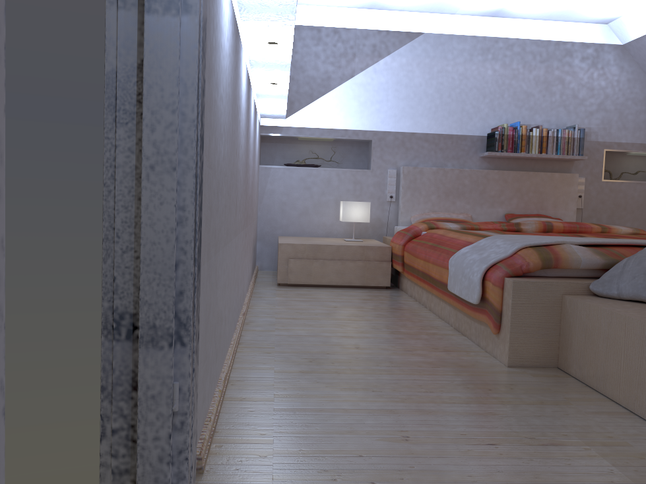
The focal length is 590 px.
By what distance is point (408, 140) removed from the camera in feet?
17.5

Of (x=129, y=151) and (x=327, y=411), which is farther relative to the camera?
(x=327, y=411)

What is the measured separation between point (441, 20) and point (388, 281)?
2.51 m

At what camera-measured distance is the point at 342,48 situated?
17.2 ft

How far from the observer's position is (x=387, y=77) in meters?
5.28

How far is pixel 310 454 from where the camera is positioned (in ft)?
4.90

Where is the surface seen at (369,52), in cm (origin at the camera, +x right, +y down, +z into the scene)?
(42, -170, 526)

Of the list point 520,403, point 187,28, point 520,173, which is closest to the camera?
point 187,28

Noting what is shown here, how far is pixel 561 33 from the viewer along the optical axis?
5.38 meters

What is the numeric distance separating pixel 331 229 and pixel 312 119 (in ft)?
3.31

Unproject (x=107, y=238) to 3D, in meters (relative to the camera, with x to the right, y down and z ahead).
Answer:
(-0.45, -0.01, 1.22)

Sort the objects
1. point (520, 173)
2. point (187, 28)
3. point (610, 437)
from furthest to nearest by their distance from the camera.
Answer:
point (520, 173), point (610, 437), point (187, 28)

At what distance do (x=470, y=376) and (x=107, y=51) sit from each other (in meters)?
1.72

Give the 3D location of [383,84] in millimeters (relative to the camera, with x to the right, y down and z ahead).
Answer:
(548, -1428, 5287)

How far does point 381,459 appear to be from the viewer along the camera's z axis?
1.48 metres

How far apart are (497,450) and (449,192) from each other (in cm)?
393

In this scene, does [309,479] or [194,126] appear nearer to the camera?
[194,126]

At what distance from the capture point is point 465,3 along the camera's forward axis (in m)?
5.00

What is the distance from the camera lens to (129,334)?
1.23m

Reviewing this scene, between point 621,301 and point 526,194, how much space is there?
10.6 feet

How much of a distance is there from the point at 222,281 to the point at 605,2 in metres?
4.48

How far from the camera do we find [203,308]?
1.45 meters

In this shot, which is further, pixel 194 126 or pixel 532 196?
pixel 532 196
